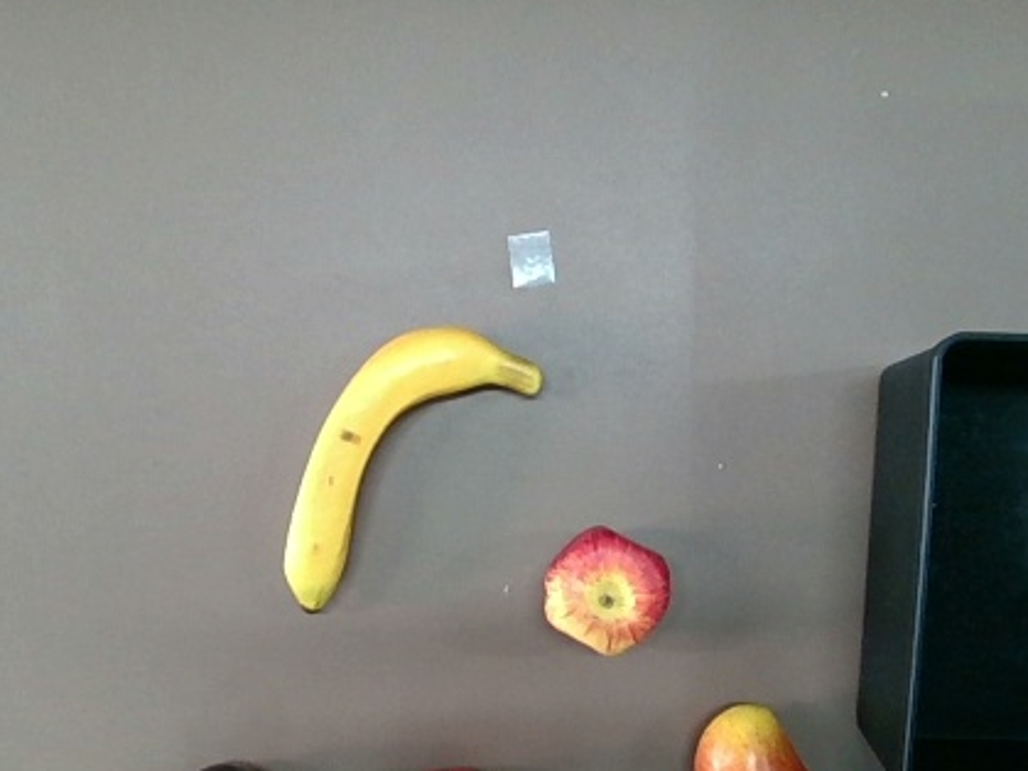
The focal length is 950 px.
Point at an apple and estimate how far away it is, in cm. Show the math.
Location: (607, 592)
Endpoints: (551, 565), (661, 620)
Span in the image = sqrt((661 - 551)^2 + (620 - 565)^2) = 123 px
Physical span: about 6.5 cm
Distance = focal length * physical span / span in the image = 950 * 6.5 / 123 = 50.2 cm
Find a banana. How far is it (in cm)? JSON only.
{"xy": [347, 440], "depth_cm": 52.0}
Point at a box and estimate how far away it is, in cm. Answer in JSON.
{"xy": [894, 578], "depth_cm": 49.7}
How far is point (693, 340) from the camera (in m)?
0.54
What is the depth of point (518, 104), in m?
0.53
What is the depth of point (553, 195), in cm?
53.5
